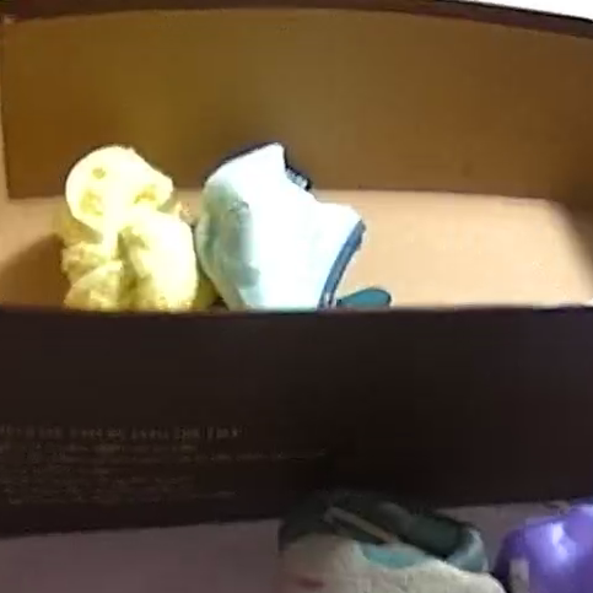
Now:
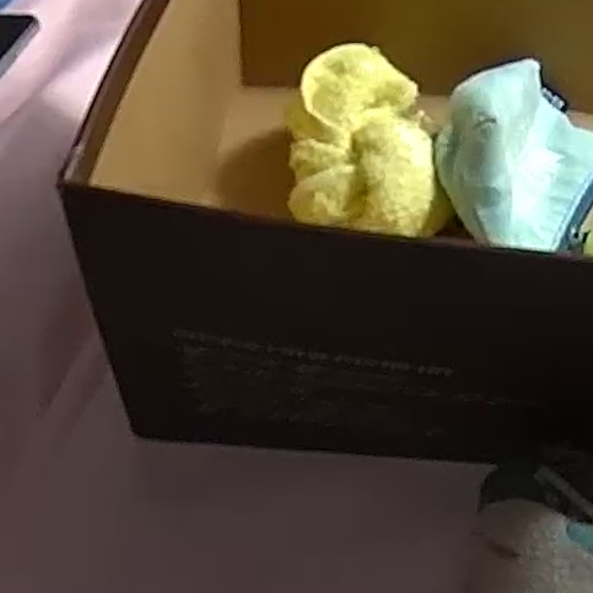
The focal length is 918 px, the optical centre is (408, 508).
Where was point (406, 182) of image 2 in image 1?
[172, 271]
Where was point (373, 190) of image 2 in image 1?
[143, 282]
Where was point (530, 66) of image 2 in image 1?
[275, 151]
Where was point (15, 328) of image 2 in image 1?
out of view
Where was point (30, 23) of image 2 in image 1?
out of view
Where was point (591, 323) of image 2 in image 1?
[358, 368]
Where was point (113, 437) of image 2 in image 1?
out of view
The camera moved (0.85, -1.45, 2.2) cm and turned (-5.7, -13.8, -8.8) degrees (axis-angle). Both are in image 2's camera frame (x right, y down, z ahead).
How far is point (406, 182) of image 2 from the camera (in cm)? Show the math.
Same point in image 1: (172, 271)
Lens distortion: too large to triangulate
Depth ~ 31.1 cm
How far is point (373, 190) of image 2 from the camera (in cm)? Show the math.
Same point in image 1: (143, 282)
Lens distortion: too large to triangulate
Depth ~ 31.2 cm
